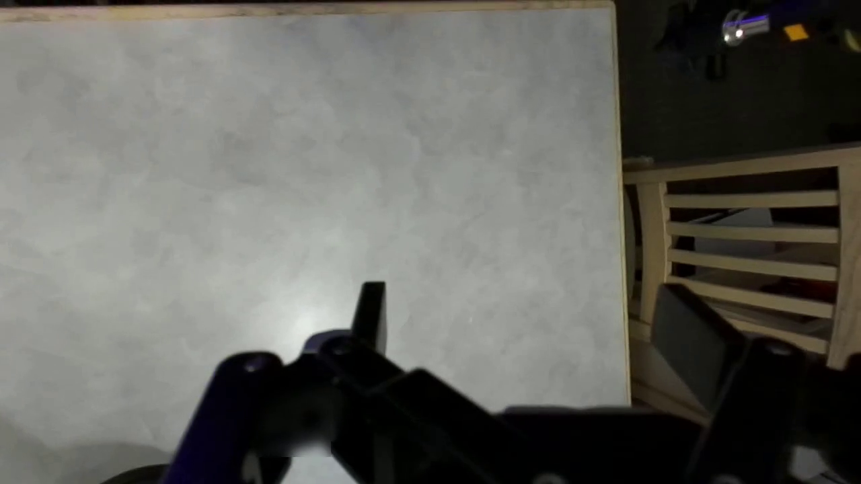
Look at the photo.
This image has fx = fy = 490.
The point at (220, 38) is 0.000 metres above the table.
